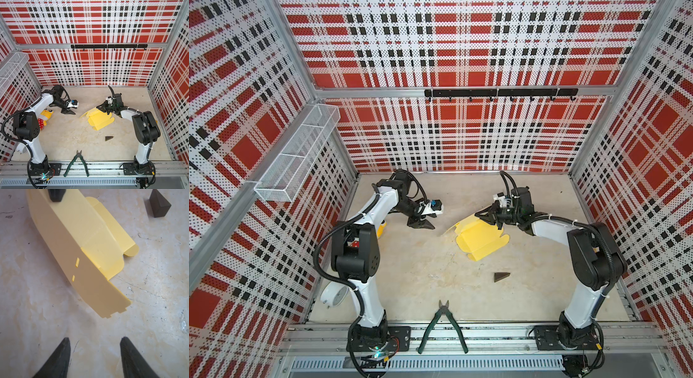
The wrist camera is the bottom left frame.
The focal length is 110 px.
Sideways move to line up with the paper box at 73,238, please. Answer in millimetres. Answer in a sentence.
I need to move sideways to line up with the paper box at 73,238, and the move is 26 mm left.
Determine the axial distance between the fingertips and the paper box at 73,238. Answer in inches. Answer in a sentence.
The forward distance from the fingertips along the approach axis to the paper box at 73,238 is 3.2 in.
